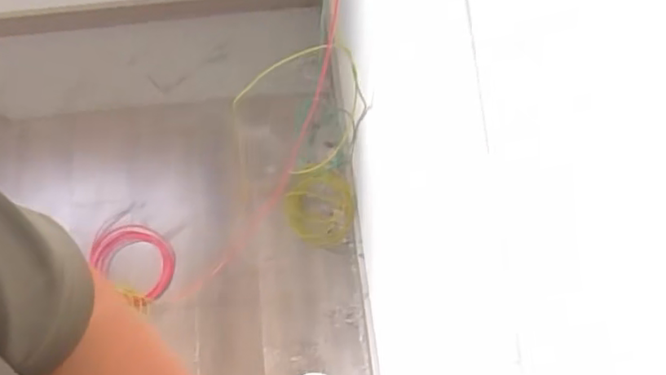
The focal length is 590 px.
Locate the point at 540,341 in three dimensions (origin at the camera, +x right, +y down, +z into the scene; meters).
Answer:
(0.356, 0.266, 1.022)

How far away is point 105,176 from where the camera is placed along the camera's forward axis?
56.75 inches

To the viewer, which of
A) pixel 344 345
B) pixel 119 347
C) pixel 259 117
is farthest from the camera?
pixel 259 117

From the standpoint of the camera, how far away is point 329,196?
1299 mm

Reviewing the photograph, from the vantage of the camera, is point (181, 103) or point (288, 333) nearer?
point (288, 333)

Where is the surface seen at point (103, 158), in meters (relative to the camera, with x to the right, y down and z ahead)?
(-0.564, -0.071, 1.452)

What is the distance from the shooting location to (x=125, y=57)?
153.5 cm

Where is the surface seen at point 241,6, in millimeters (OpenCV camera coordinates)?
(-224, -444, 1468)

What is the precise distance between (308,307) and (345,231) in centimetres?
18.6

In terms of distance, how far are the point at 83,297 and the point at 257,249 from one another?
1037 millimetres

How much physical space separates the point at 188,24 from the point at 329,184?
577 mm

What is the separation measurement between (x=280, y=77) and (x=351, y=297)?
544 millimetres

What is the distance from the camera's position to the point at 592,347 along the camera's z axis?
96.0cm

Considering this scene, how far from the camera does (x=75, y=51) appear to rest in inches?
60.21

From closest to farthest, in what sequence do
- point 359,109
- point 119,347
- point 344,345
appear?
point 119,347 → point 359,109 → point 344,345

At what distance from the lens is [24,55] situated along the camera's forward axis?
1512 millimetres

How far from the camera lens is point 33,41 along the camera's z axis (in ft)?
4.98

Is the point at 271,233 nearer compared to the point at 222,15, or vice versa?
the point at 271,233

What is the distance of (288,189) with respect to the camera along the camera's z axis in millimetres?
1314

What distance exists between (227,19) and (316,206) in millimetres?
546

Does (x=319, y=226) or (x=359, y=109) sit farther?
(x=319, y=226)

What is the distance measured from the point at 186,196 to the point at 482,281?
0.74m

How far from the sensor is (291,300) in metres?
1.30
